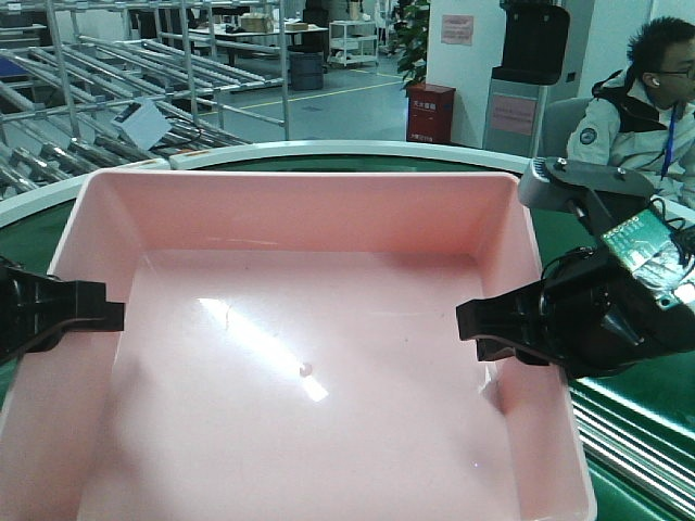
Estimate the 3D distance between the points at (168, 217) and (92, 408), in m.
0.154
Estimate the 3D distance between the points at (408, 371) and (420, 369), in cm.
1.0
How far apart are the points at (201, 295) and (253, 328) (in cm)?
5.4
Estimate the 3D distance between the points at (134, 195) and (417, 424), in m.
0.279
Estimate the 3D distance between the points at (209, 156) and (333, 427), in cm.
140.7
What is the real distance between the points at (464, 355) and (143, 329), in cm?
25.9
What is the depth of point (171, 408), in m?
0.401
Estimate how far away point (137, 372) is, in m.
0.415
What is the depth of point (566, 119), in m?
2.260
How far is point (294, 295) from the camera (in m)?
0.453
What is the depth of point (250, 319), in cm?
43.7
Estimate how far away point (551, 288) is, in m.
0.314
